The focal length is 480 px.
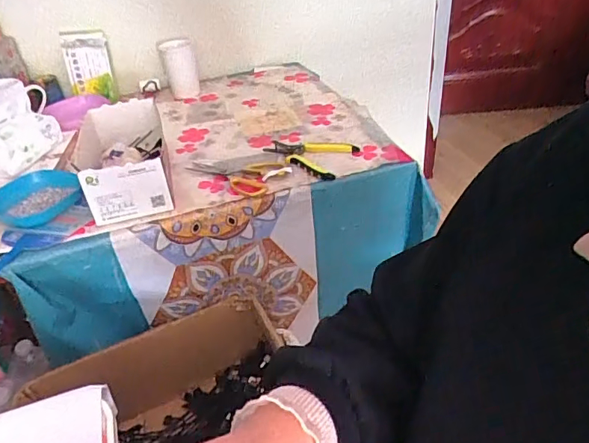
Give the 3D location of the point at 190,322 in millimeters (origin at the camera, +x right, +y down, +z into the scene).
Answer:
(-183, 178, 854)

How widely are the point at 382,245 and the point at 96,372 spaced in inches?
21.86

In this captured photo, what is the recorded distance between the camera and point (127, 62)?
1.12 meters

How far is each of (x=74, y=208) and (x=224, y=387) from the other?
40.5cm

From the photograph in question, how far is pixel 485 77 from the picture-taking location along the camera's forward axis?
205.5 cm

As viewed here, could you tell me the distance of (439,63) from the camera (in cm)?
154.4

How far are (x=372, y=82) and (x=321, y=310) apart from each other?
0.67 m

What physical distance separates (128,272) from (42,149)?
32.5 centimetres

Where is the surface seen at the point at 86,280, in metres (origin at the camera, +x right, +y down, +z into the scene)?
(-0.327, 0.093, 0.759)

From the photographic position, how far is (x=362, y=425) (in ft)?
0.99

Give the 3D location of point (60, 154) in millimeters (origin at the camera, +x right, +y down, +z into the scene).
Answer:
(-446, -127, 921)

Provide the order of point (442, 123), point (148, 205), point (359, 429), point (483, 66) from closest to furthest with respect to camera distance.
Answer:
point (359, 429), point (148, 205), point (442, 123), point (483, 66)

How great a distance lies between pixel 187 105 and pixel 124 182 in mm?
443

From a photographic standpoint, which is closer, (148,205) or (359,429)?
(359,429)

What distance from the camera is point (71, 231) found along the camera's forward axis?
738 mm

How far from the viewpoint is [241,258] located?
0.83 meters

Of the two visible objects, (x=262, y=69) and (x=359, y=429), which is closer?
(x=359, y=429)

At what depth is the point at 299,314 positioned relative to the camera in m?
0.95

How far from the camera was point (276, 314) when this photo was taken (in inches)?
37.24

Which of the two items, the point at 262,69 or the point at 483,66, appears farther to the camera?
the point at 483,66

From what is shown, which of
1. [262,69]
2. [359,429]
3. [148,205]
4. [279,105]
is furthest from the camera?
[262,69]

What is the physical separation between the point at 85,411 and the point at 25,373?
603mm

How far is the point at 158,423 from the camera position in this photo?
0.90 m
